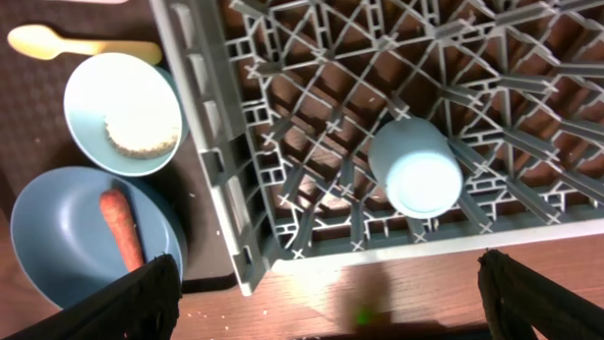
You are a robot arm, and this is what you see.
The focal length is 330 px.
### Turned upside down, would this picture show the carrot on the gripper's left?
no

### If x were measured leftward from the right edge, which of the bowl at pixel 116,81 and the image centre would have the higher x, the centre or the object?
the object

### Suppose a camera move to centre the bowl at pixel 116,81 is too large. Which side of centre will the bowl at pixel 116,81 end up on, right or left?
right

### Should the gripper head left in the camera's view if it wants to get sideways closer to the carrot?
yes

